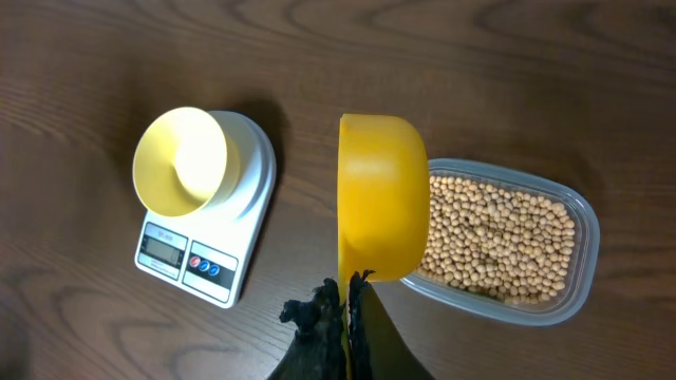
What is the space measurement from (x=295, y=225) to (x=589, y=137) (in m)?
0.320

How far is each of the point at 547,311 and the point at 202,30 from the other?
0.526 m

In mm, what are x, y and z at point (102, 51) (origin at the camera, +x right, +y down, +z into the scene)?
(-362, -214, 530)

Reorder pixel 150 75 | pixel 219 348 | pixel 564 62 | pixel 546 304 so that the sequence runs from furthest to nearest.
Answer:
1. pixel 150 75
2. pixel 219 348
3. pixel 564 62
4. pixel 546 304

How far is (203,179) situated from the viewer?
0.393m

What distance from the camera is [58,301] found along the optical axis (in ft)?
1.555

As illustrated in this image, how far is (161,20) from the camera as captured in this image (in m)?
0.508

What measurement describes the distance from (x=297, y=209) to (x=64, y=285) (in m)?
0.360

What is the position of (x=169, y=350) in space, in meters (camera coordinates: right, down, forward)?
(-0.203, 0.200, 0.417)

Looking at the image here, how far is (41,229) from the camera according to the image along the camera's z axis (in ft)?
1.651

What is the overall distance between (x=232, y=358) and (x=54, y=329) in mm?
278

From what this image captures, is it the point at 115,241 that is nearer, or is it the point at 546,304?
the point at 546,304

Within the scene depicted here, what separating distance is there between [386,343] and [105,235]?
0.524 meters

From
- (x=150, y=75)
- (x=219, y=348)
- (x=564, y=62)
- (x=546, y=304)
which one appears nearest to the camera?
(x=546, y=304)

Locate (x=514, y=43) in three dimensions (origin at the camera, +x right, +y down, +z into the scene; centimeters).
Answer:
(19.6, -15.7, 37.0)

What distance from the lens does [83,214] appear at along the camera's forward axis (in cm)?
48.7

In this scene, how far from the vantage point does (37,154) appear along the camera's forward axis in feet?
1.740

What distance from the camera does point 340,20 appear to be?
430 millimetres

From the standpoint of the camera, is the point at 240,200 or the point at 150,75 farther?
the point at 150,75

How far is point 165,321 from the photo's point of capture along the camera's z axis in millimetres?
426

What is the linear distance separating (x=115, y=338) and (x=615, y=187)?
597mm

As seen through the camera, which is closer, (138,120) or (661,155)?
(661,155)

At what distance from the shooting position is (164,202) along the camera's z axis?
14.84 inches
